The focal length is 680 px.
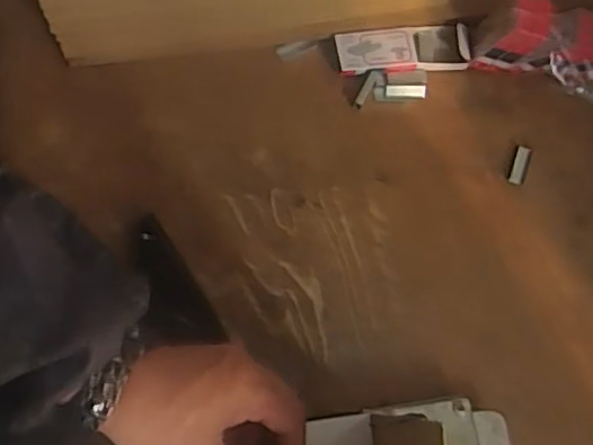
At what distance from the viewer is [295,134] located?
0.582 meters

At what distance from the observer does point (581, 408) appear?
1.752ft

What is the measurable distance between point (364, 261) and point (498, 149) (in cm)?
15.7

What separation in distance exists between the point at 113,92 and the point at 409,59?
0.259 metres

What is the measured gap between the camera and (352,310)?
0.548 m

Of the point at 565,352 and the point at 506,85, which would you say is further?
the point at 506,85

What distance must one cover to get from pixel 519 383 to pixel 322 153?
0.794 feet

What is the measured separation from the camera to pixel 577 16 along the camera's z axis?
563 mm

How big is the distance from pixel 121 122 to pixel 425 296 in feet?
0.947

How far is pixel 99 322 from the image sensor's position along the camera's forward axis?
34.2 centimetres

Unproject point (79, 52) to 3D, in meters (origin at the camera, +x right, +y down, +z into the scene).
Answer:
(-0.184, -0.145, 0.573)

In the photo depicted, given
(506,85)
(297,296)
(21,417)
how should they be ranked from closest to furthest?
(21,417) < (297,296) < (506,85)

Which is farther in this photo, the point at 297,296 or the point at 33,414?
the point at 297,296

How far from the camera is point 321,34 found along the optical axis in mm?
602

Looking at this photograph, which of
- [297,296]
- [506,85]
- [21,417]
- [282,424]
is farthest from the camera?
[506,85]

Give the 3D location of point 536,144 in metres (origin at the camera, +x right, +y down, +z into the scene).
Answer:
(0.208, -0.068, 0.596)

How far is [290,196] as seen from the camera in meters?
0.567

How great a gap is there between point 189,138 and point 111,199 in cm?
8.3

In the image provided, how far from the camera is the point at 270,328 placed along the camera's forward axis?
1.776 feet

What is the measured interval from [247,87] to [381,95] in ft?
0.387

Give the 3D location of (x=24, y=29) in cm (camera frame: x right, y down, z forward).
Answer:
(-23.8, -16.9, 58.8)

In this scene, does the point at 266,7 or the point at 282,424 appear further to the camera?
the point at 266,7

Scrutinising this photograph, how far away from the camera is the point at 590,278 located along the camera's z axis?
22.51 inches
